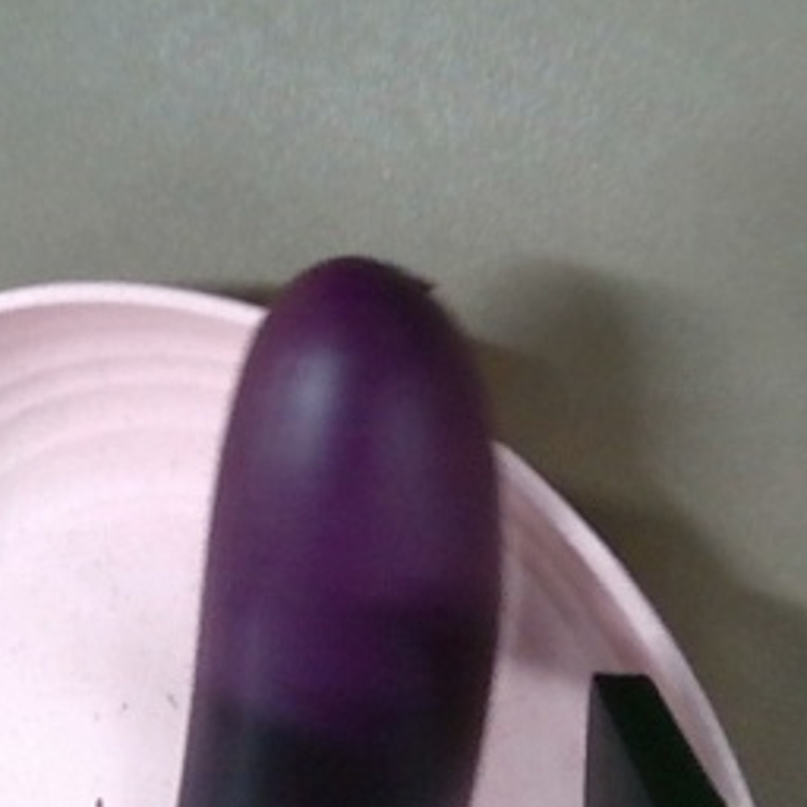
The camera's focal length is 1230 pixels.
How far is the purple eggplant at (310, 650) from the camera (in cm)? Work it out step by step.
Actual size: about 3.7 cm
Endpoints: (200, 633), (493, 679)
Size in the image = sqrt((493 - 200)^2 + (679 - 633)^2) = 297 px
Depth = focal length * actual size / size in the image = 1230 * 3.7 / 297 = 15.3 cm
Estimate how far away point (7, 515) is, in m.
0.221
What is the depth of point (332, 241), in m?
0.201
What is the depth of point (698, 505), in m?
0.181
